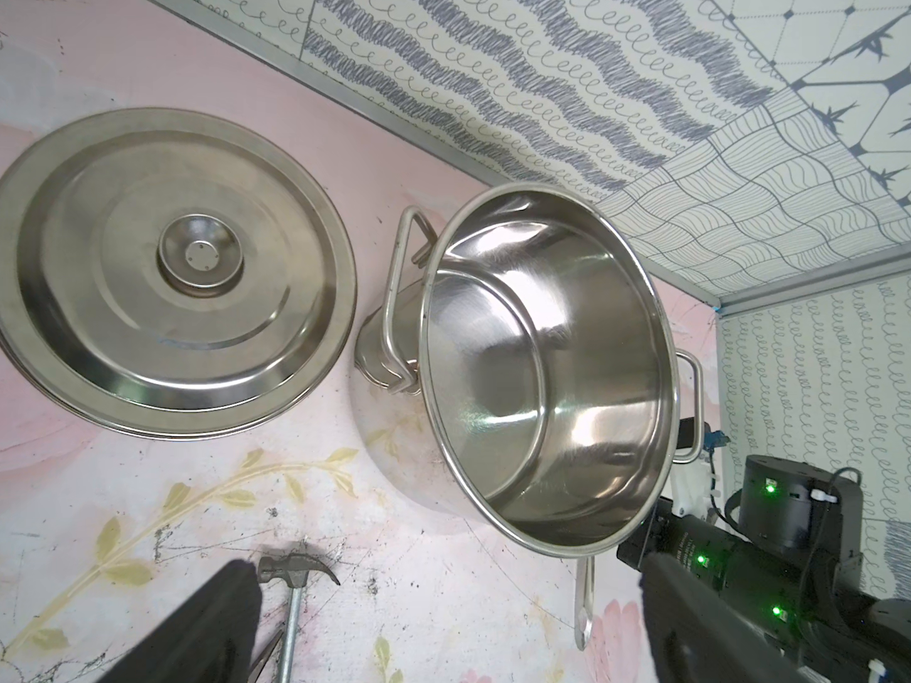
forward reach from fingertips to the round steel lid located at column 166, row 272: 25.2 cm
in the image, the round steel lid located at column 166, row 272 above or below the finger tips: above
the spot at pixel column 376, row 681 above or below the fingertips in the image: below
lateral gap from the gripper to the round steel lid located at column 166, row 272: 21.8 cm left
